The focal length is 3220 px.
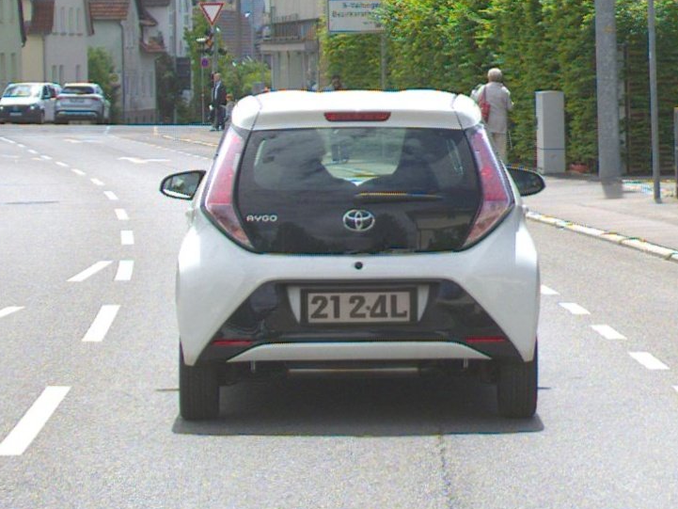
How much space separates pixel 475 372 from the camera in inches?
535

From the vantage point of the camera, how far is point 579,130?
46571 mm

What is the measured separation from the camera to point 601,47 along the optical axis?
45.5 metres

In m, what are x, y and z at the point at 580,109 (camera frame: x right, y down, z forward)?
(3.49, -2.08, 46.55)

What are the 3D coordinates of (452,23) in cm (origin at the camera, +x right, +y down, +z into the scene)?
(200, -404, 5691)

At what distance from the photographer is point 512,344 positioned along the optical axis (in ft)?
44.6

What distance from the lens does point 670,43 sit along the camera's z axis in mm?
44610

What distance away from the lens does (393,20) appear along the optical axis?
6310 centimetres

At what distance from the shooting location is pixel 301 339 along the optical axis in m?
13.7

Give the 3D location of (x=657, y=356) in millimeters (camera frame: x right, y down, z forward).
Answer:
(1779, 564, 17985)

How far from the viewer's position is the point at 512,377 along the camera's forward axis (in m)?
13.9

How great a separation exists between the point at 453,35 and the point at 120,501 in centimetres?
4528

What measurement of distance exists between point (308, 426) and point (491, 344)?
4.42ft

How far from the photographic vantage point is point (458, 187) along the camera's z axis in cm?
1361
